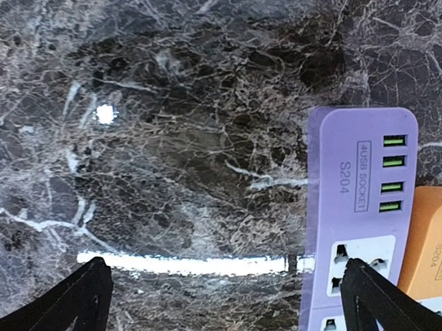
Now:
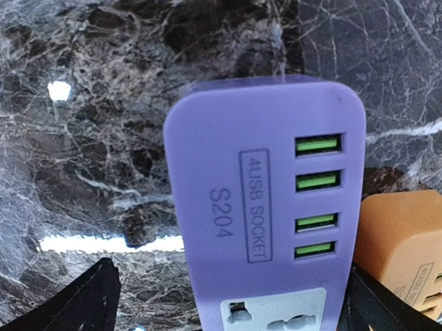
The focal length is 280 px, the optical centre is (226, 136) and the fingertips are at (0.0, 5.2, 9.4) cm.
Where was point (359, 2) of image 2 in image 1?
[412, 60]
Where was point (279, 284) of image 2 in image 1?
[369, 229]
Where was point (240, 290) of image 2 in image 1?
[347, 233]
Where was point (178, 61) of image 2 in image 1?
[308, 92]
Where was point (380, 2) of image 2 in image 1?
[424, 60]
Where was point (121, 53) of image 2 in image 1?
[272, 83]
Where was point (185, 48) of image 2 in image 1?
[313, 84]
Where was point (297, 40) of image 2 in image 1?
[376, 84]
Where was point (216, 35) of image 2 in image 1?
[331, 78]
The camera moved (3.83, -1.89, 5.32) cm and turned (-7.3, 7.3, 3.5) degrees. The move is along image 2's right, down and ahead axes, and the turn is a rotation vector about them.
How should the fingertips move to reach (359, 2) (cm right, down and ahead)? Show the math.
Match in image 1: (412, 60)
Lens distortion: too large to triangulate
Estimated depth ≈ 8.3 cm
Right of the camera ≈ 4.7 cm
Down from the camera ≈ -4.7 cm
From the fingertips = (right, down, depth) - fingertips = (4.7, -4.7, 8.3) - (0.0, 5.2, 9.4) = (4.7, -9.9, -1.1) cm
Is that point where the fingertips would close? no
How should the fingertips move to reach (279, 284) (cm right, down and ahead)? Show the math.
Match in image 1: (369, 229)
Lens distortion: noticeable, but triangulation still works here
Corrected for the turn = (369, 229) rotated by (7.3, -7.3, -3.5) degrees = (327, 180)
Shift in y = 180 - 284 = -104 px
Pixels from centre = 180 - 136 = 44 px
Depth = (focal length * move down - pixels from centre * move ahead) / shift = (280 * (-1.89) - 44 * 5.32) / (-104) = (-529.2 - 234.08) / (-104) = -763.28 / (-104) = 7.3 cm
Right of the camera ≈ 1.6 cm
Down from the camera ≈ 4.3 cm
From the fingertips = (right, down, depth) - fingertips = (1.6, 4.3, 7.3) - (0.0, 5.2, 9.4) = (1.6, -0.9, -2.1) cm
Is that point where the fingertips would close? maybe
